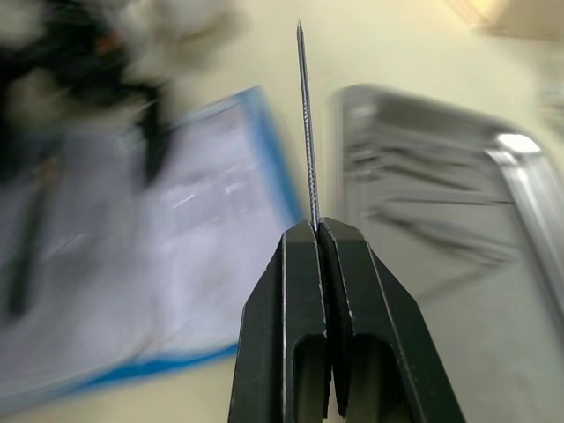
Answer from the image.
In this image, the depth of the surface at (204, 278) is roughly 19 centimetres.
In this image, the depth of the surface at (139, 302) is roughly 18 centimetres.
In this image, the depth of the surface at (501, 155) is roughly 34 centimetres.
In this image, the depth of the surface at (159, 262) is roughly 20 centimetres.
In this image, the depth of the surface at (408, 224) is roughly 27 centimetres.
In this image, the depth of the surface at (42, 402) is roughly 15 centimetres.
